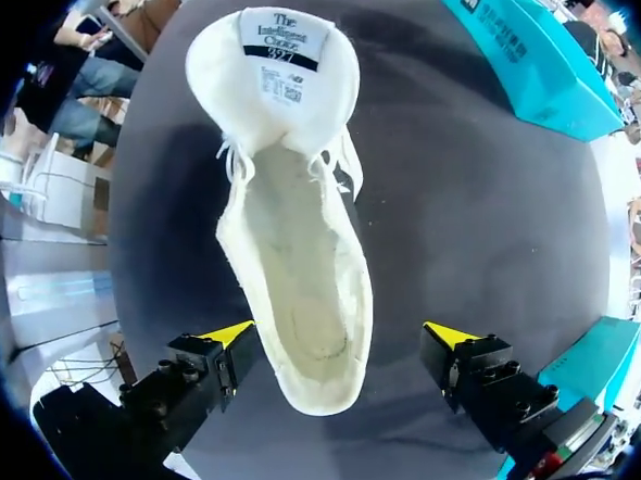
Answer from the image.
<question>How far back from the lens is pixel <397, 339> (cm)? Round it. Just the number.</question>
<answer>21</answer>
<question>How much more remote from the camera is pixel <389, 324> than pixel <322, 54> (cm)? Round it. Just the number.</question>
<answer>15</answer>
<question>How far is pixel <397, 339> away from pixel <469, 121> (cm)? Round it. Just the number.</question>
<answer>28</answer>
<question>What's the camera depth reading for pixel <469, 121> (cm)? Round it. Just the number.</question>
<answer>22</answer>
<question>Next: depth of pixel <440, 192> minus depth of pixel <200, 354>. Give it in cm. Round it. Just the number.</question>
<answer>15</answer>
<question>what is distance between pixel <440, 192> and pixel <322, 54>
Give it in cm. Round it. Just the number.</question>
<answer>20</answer>
